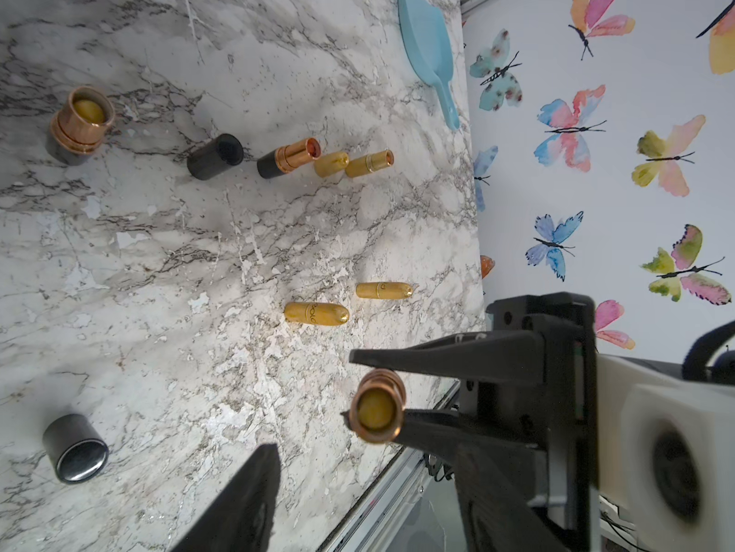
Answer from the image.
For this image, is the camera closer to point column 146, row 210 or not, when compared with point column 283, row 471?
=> yes
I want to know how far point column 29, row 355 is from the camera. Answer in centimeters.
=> 16.6 cm
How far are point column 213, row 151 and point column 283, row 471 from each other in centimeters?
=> 26.6 cm
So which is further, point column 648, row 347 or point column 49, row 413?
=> point column 648, row 347
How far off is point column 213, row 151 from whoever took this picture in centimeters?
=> 20.5 cm
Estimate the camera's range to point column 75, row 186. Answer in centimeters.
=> 18.2 cm
